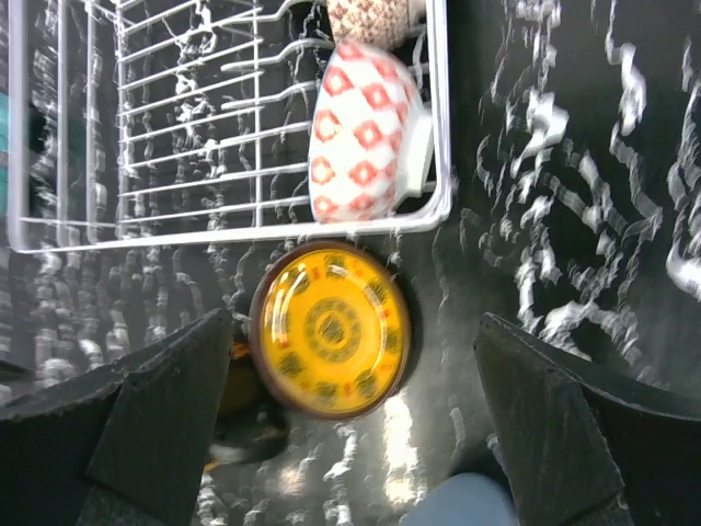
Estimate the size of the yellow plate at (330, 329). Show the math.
Actual size ≈ 15.1 cm
Edges: (330, 240), (330, 420)
Apparent size = 420 - 240 = 180 px
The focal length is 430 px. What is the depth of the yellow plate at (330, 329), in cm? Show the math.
Distance from the camera = focal length * actual size / apparent size = 430 * 15.1 / 180 = 36.1 cm
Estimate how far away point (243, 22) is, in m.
0.423
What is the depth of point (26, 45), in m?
0.591
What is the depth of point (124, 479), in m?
0.082
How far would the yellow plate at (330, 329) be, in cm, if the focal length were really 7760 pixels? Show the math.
Distance from the camera = focal length * actual size / apparent size = 7760 * 15.1 / 180 = 651.0 cm
